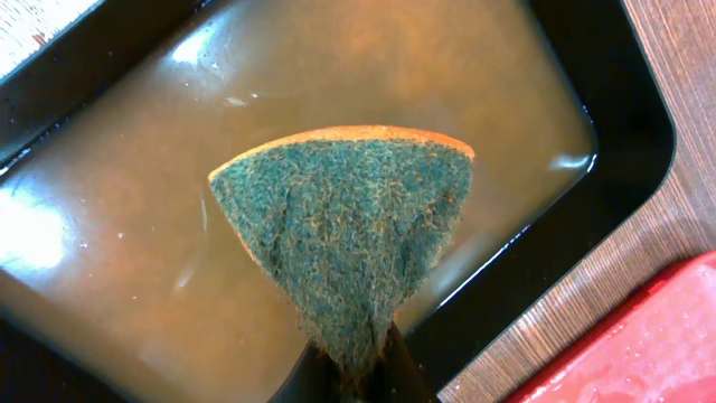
* **more remote of pixel (376, 170) and pixel (25, 245):** Pixel (25, 245)
* **pixel (413, 50) distance from lens:** 16.0 centimetres
* **sensor-to-pixel (56, 52) distance:** 10.1 centimetres
* **nearest pick (pixel (525, 292), pixel (123, 141)):** Pixel (123, 141)
* **Distance (pixel (233, 19), pixel (56, 52)):** 6.1 centimetres
